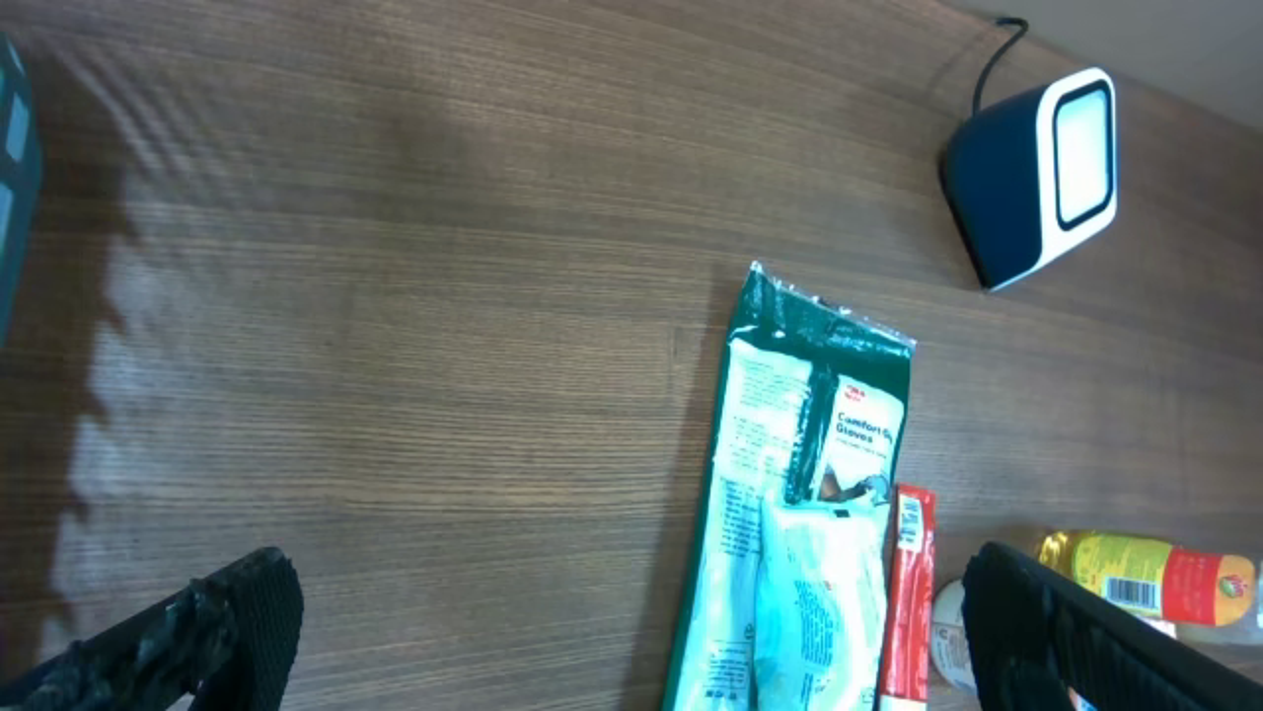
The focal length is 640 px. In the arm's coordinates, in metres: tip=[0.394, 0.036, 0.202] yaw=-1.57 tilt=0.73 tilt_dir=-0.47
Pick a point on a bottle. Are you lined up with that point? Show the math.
Bottle: at (1165, 581)
Going straight down, the gripper lands at: (452, 508)
Error right in the image ≈ 0.401 m
Error up in the image ≈ -0.043 m
Image right, in the arm's axes = (cos(yaw), sin(yaw)) = (cos(-1.57), sin(-1.57)) = (0.001, -1.000)
Image up, in the arm's axes = (-sin(yaw), cos(yaw)) = (1.000, 0.001)
Move = error right × image right + error up × image up = 0.401 × (0.001, -1.000) + (-0.043) × (1.000, 0.001) = (-0.043, -0.401) m
Target = tip + move = (0.394, 0.036) + (-0.043, -0.401) = (0.351, -0.365) m
Length of the move = √((-0.043)² + (-0.401)²) = 0.403 m
Lined up (within 0.02 m)? 0.403 ≥ 0.02, so no
